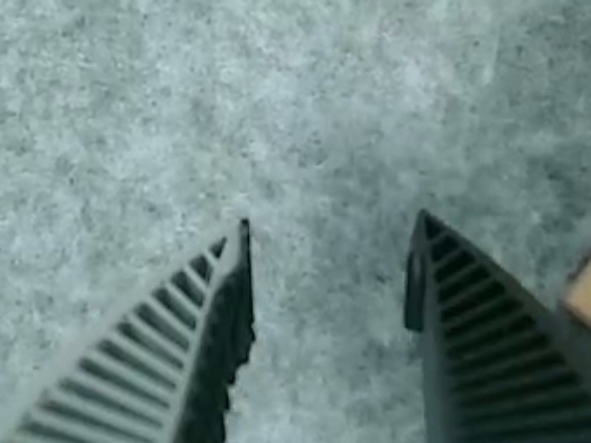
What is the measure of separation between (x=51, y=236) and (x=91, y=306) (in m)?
0.017

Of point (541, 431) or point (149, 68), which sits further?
point (149, 68)

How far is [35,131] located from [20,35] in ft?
0.073

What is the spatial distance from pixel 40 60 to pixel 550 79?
0.109 metres

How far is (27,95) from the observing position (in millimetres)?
173

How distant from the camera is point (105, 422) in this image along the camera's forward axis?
0.295 feet

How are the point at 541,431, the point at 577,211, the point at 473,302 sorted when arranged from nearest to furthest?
the point at 541,431 → the point at 473,302 → the point at 577,211

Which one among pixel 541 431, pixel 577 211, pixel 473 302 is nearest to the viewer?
pixel 541 431

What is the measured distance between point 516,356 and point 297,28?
3.57 inches

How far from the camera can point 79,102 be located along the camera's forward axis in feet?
0.560

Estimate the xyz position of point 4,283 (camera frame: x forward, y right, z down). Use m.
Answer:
(0.169, -0.060, 0.013)

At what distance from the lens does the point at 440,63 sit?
6.24 inches

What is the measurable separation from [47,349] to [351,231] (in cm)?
6.6

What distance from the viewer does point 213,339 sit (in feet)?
0.348

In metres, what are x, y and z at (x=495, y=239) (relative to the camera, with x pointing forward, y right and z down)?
(0.153, 0.039, 0.004)

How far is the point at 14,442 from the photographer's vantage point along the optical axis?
0.087m

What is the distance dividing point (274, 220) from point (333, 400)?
3.7cm

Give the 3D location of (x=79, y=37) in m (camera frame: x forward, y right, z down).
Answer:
(0.172, -0.047, -0.040)

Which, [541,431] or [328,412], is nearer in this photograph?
[541,431]

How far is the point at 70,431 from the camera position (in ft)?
0.289

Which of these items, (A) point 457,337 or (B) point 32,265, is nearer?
(A) point 457,337

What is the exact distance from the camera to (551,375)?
0.314 ft

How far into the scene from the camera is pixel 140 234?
0.166 metres
